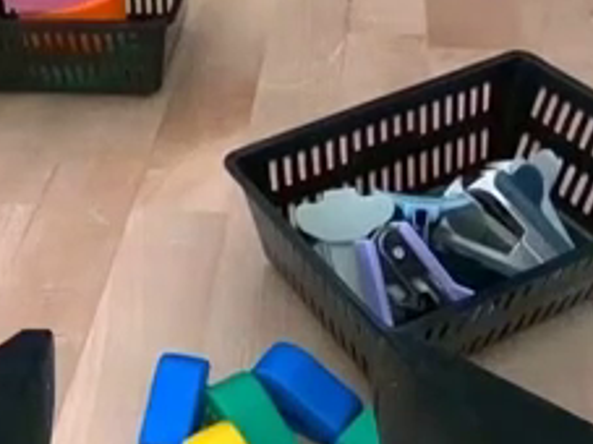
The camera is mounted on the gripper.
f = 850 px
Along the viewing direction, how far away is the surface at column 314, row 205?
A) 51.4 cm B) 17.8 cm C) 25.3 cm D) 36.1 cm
D) 36.1 cm
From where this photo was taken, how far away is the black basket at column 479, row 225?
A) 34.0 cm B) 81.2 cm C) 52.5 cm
A) 34.0 cm
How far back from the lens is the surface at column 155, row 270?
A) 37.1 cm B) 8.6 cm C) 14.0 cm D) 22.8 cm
A) 37.1 cm
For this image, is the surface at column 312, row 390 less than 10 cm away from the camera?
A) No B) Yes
A) No
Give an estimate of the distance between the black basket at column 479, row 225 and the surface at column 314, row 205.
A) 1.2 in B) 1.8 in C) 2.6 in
C) 2.6 in
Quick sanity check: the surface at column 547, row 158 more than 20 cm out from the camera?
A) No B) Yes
B) Yes
